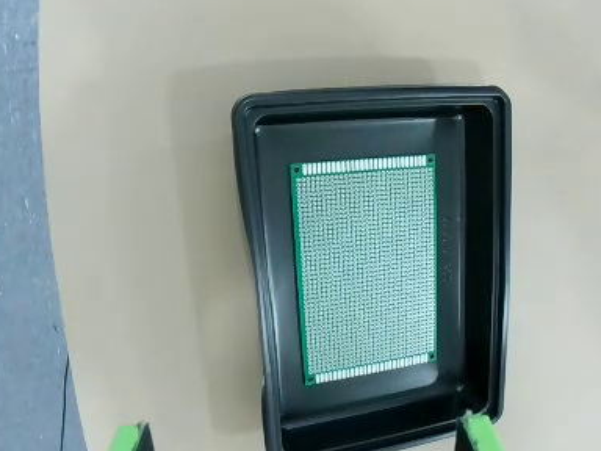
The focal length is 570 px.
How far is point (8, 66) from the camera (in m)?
0.982
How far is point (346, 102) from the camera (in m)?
0.245
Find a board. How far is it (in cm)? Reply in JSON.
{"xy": [367, 270], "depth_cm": 29.6}
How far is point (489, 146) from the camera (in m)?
0.274
